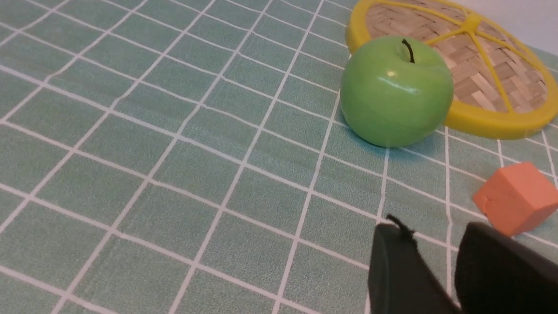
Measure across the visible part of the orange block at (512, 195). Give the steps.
Real size ≈ 4.6 cm
Endpoints: (492, 175), (541, 224)
Apparent size = √((541 − 492)² + (224 − 175)²) = 69 px
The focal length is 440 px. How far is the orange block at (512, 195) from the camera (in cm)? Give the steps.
Distance = focal length × real size / apparent size = 440 × 4.6 / 69 = 29.3 cm
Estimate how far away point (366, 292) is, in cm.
24.4
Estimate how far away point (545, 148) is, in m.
0.391
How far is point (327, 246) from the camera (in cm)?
25.7
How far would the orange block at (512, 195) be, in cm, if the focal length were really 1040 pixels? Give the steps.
Distance = focal length × real size / apparent size = 1040 × 4.6 / 69 = 69.3 cm
